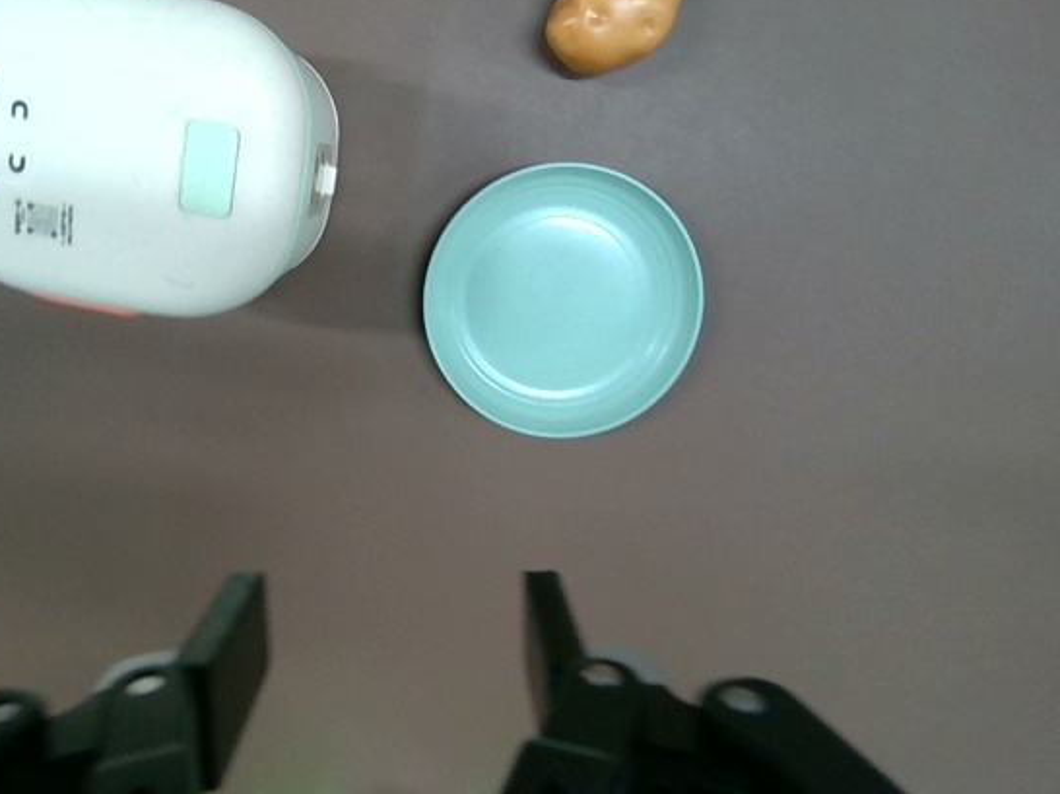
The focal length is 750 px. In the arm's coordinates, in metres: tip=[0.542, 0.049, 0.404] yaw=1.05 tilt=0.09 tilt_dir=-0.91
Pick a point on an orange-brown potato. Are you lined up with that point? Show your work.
Orange-brown potato: at (614, 12)
Where the gripper would land: (454, 288)
Offset right in the image ≈ 0.105 m
Offset up in the image ≈ 0.178 m
Image right, in the arm's axes = (cos(yaw), sin(yaw)) = (cos(1.05), sin(1.05)) = (0.498, 0.867)
Image up, in the arm's axes = (-sin(yaw), cos(yaw)) = (-0.867, 0.498)
Move = offset right × image right + offset up × image up = 0.105 × (0.498, 0.867) + 0.178 × (-0.867, 0.498) = (-0.102, 0.180) m
New position = tip + move = (0.542, 0.049) + (-0.102, 0.180) = (0.440, 0.229) m
Length of the move = √((-0.102)² + 0.180²) = 0.207 m
Lined up (within 0.02 m)? 0.207 ≥ 0.02, so no
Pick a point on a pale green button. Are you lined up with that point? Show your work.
Pale green button: at (212, 144)
Where the gripper would land: (454, 288)
Offset right in the image ≈ -0.108 m
Offset up in the image ≈ 0.098 m
Image right, in the arm's axes = (cos(yaw), sin(yaw)) = (cos(1.05), sin(1.05)) = (0.498, 0.867)
Image up, in the arm's axes = (-sin(yaw), cos(yaw)) = (-0.867, 0.498)
Move = offset right × image right + offset up × image up = -0.108 × (0.498, 0.867) + 0.098 × (-0.867, 0.498) = (-0.139, -0.045) m
New position = tip + move = (0.542, 0.049) + (-0.139, -0.045) = (0.403, 0.004) m
Length of the move = √((-0.139)² + (-0.045)²) = 0.146 m
Lined up (within 0.02 m)? 0.146 ≥ 0.02, so no
